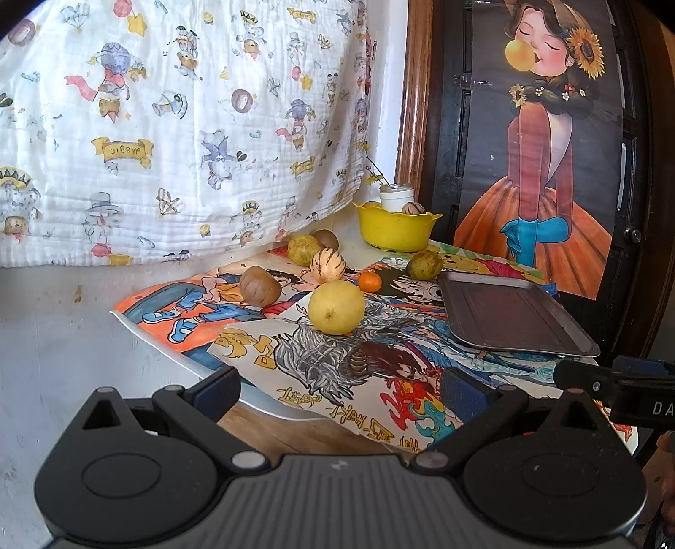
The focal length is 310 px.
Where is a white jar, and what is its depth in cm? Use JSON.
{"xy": [397, 197], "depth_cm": 67.3}
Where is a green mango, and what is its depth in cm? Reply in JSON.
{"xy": [424, 265], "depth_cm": 51.0}
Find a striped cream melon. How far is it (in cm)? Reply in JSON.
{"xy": [327, 265], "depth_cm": 43.4}
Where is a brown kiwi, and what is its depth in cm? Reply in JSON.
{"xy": [260, 286], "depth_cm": 33.8}
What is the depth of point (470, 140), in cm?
90.0
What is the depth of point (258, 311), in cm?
34.8
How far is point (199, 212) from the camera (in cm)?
32.8
